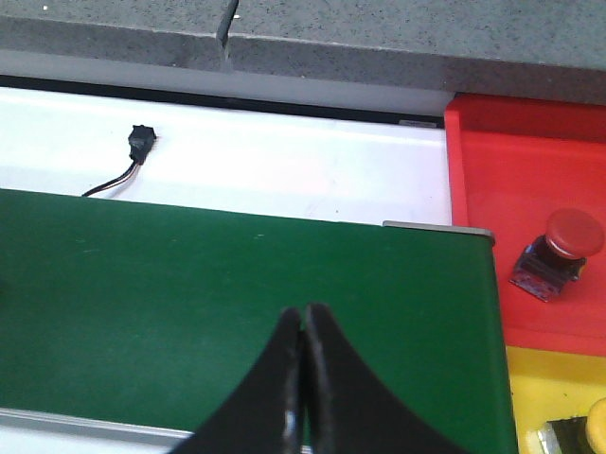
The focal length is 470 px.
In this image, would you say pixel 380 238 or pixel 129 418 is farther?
pixel 380 238

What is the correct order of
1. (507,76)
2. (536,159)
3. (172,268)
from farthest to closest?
(536,159)
(507,76)
(172,268)

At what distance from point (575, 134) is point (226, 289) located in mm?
381

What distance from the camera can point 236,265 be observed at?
1.038 feet

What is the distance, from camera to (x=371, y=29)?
424mm

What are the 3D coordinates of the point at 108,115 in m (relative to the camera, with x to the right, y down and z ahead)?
(-0.200, -0.105, 0.490)

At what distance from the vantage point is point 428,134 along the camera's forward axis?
0.48 meters

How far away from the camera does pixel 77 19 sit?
16.78 inches

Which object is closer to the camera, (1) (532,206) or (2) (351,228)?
(2) (351,228)

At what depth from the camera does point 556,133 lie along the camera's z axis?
0.47m

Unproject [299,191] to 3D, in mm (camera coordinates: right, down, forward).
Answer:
(0, -23, 437)

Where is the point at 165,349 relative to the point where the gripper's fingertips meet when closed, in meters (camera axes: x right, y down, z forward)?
(-0.085, 0.049, 0.169)

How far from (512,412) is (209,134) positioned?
35.8cm

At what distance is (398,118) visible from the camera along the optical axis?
494 mm

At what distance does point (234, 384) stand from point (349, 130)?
29.5 centimetres

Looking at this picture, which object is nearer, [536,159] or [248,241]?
[248,241]

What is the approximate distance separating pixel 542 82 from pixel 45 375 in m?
0.44

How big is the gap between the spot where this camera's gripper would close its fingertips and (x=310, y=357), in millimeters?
30

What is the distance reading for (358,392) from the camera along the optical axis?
0.07 m

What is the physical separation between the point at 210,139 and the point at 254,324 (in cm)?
24.1

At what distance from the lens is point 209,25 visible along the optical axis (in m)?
0.42

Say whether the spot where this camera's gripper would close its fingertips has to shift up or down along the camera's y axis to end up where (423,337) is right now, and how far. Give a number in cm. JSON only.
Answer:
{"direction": "down", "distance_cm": 4.3}

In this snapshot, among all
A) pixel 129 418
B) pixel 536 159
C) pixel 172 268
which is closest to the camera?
pixel 129 418

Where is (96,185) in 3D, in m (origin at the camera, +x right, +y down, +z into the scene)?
(-0.190, -0.028, 0.436)

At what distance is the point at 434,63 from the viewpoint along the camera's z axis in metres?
0.41

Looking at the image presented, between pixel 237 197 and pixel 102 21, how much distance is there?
0.20 metres

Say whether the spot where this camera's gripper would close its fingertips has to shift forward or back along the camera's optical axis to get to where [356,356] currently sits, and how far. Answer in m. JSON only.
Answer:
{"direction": "back", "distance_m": 0.030}
